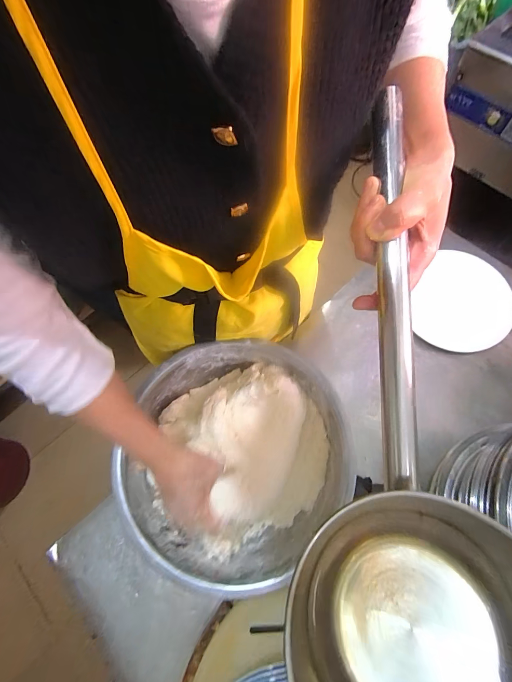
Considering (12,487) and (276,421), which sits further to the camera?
(12,487)

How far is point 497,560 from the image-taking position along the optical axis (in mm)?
209

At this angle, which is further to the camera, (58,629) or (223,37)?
(58,629)

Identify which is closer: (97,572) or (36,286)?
(36,286)

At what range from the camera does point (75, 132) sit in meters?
0.164

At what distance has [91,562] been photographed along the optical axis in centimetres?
48.9

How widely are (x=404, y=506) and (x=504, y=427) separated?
296 millimetres

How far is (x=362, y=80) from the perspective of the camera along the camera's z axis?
0.710ft

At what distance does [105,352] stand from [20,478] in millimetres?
1505

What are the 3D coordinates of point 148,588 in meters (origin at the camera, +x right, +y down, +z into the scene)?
(-0.163, 0.375, 0.468)

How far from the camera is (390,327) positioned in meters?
0.242

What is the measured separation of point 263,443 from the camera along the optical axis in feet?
1.531

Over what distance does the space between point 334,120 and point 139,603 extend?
25.36 inches

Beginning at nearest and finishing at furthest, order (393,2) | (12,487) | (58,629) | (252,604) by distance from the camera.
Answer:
1. (393,2)
2. (252,604)
3. (58,629)
4. (12,487)

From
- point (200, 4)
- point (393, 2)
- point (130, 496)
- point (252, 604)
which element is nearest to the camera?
point (200, 4)

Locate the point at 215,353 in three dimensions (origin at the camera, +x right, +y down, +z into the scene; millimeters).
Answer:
(-68, 20, 515)

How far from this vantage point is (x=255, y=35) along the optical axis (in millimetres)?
156

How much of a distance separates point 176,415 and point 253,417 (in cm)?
12.7

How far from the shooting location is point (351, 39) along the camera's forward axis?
192 mm

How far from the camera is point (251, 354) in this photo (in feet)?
1.712

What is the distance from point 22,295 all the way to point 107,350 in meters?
0.097

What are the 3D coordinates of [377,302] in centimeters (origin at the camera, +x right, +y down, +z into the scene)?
(10.0, -3.1, 25.4)

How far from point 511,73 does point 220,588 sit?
157.5 centimetres
